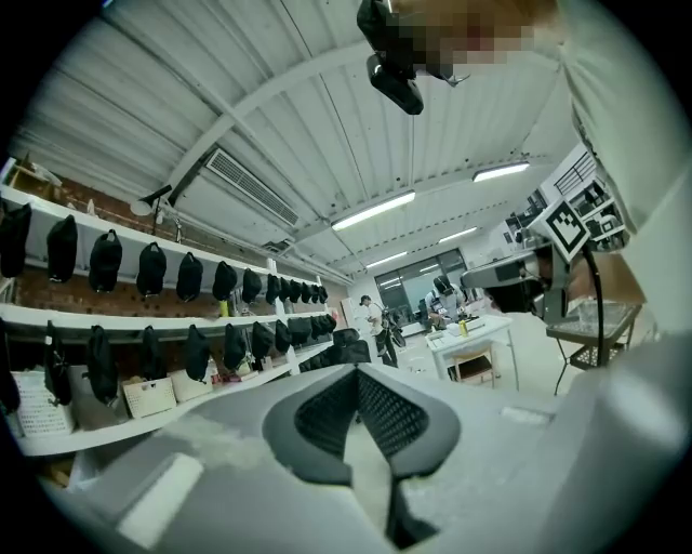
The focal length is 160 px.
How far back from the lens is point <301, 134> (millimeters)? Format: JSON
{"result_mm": 1165}
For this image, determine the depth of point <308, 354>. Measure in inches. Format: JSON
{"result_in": 61.3}
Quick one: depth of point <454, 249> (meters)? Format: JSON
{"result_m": 4.524}
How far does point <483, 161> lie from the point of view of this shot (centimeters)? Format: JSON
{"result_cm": 180.7}
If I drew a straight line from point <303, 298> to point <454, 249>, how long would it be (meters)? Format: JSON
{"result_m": 4.801}
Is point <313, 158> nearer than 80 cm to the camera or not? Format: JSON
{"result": false}
